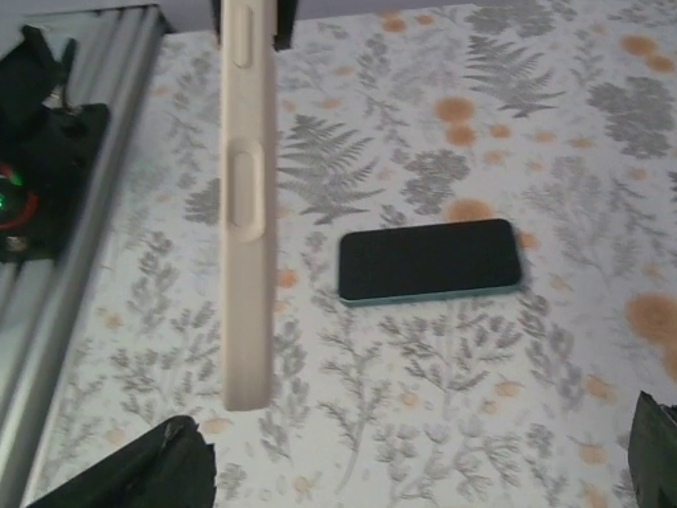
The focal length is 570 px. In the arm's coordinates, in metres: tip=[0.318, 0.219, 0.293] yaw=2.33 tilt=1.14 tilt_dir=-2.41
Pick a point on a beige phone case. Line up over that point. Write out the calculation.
Beige phone case: at (247, 131)
Where the gripper would land: below the picture
Error right in the picture ≈ -0.047 m
Error up in the picture ≈ 0.076 m
Picture right, in the arm's axes = (cos(yaw), sin(yaw)) = (cos(2.33), sin(2.33)) = (-0.688, 0.725)
Picture up, in the arm's axes = (-sin(yaw), cos(yaw)) = (-0.725, -0.688)
Move = error right * picture right + error up * picture up = -0.047 * (-0.688, 0.725) + 0.076 * (-0.725, -0.688) = (-0.023, -0.086) m
Goal = tip + move = (0.318, 0.219) + (-0.023, -0.086) = (0.295, 0.133) m
Distance to move = sqrt((-0.023)^2 + (-0.086)^2) = 0.089 m
Lined up already (within 0.02 m)? 0.089 >= 0.02, so no
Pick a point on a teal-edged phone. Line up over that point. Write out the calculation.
Teal-edged phone: at (419, 263)
Where the gripper would land: below the picture
Error right in the picture ≈ -0.002 m
Error up in the picture ≈ 0.246 m
Picture right, in the arm's axes = (cos(yaw), sin(yaw)) = (cos(2.33), sin(2.33)) = (-0.688, 0.725)
Picture up, in the arm's axes = (-sin(yaw), cos(yaw)) = (-0.725, -0.688)
Move = error right * picture right + error up * picture up = -0.002 * (-0.688, 0.725) + 0.246 * (-0.725, -0.688) = (-0.177, -0.171) m
Goal = tip + move = (0.318, 0.219) + (-0.177, -0.171) = (0.141, 0.048) m
Distance to move = sqrt((-0.177)^2 + (-0.171)^2) = 0.246 m
Lined up already (within 0.02 m)? 0.246 >= 0.02, so no
